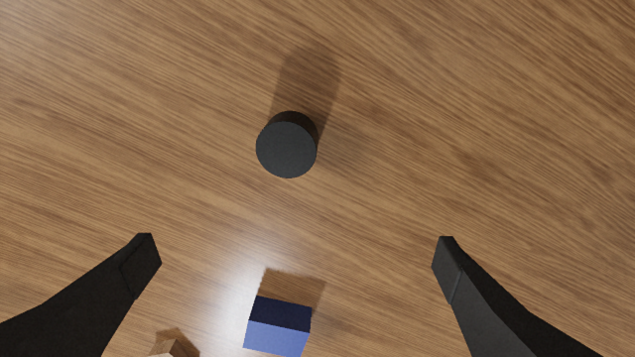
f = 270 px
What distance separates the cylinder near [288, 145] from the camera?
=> About 6.2 in
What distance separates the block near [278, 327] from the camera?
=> About 9.4 in
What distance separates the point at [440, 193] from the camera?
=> About 7.7 in
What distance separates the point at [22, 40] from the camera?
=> About 6.4 in
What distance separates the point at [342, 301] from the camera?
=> About 10.1 in
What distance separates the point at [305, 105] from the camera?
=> About 6.7 in
